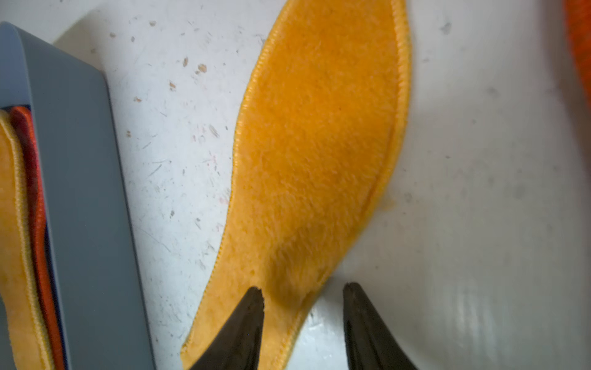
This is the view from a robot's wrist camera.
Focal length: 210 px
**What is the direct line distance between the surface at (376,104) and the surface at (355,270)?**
2.8 in or so.

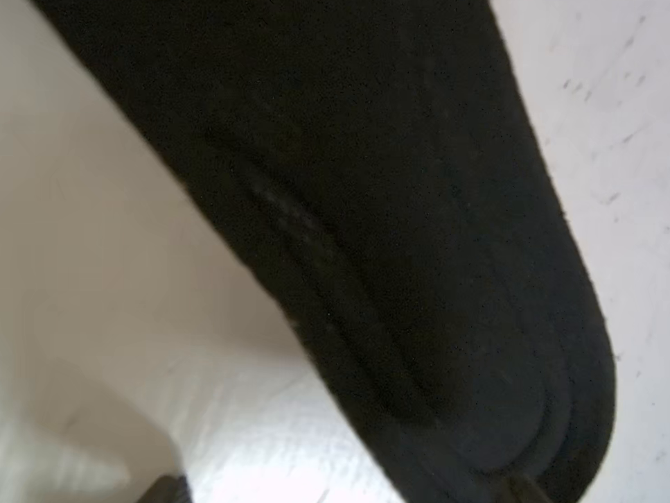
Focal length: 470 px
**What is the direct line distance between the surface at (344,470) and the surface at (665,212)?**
4.5 in or so.

